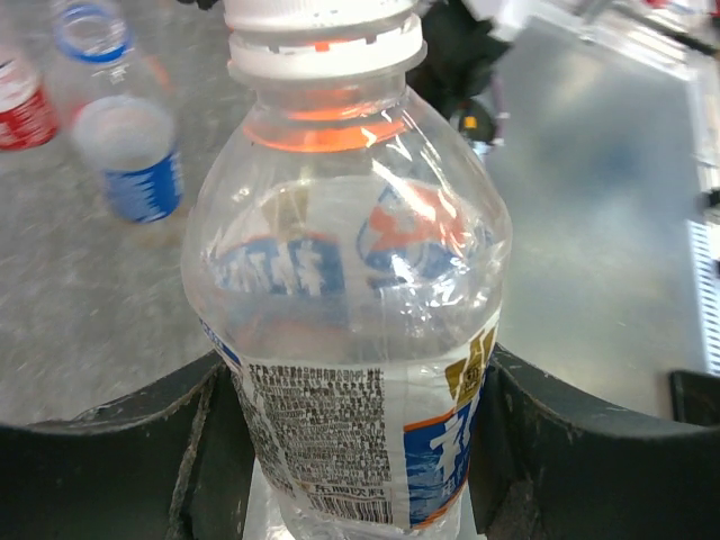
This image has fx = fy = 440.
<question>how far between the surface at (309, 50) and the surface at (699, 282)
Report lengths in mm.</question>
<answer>710 mm</answer>
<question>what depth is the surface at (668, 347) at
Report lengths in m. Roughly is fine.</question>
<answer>0.55 m</answer>
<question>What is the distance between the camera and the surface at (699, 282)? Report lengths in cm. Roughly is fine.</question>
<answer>60 cm</answer>
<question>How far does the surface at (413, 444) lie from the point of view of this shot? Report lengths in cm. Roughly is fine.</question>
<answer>9 cm</answer>
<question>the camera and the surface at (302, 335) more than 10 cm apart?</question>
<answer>No</answer>
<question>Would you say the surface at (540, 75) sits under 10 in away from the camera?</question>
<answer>No</answer>
